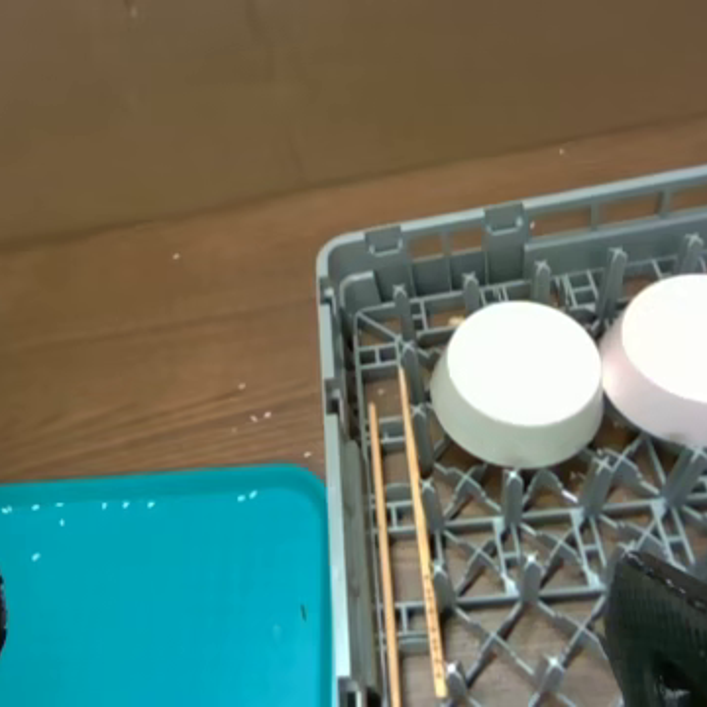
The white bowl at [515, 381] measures 11cm across.
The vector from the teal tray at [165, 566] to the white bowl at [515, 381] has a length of 30cm.
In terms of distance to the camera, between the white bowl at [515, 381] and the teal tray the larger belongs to the teal tray.
